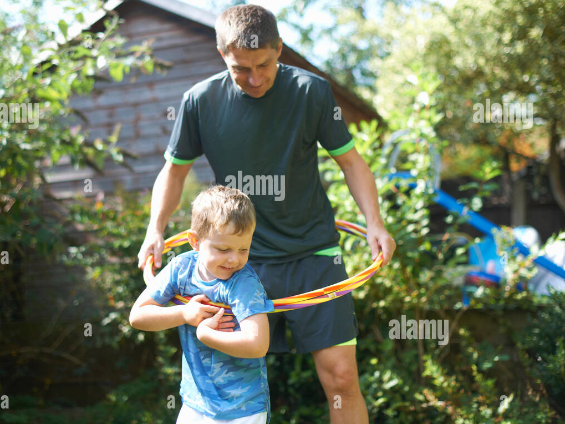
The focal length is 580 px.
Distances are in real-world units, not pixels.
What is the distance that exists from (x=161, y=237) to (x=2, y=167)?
2.10m

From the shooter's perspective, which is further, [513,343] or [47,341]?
[47,341]

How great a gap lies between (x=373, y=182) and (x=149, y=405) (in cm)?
266

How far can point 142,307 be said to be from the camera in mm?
2219

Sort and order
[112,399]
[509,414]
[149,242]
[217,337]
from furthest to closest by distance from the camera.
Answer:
[112,399], [509,414], [149,242], [217,337]

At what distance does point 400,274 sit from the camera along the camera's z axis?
4.07 m

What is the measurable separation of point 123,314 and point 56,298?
153cm

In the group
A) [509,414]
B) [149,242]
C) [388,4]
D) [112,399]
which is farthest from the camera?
[388,4]

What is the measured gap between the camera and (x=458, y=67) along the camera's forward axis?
9.54 meters

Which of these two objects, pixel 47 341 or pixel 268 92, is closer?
pixel 268 92

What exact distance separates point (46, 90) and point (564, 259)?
6.10 m

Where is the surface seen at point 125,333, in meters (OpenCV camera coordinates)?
(-1.25, 0.97, 4.54)

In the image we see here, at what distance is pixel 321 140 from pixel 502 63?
7180mm

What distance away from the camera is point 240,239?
82.7 inches

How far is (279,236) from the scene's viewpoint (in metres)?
2.71

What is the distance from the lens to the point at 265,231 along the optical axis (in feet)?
8.91

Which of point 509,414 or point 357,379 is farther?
point 509,414

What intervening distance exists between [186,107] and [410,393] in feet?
7.91

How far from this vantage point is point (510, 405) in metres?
3.63

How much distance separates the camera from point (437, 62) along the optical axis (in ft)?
31.9

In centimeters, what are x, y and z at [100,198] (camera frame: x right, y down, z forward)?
(-170, -12, 530)

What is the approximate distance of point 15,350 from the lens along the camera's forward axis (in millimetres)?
4669

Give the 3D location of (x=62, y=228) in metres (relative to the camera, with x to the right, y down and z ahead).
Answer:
(-1.74, 0.13, 4.49)
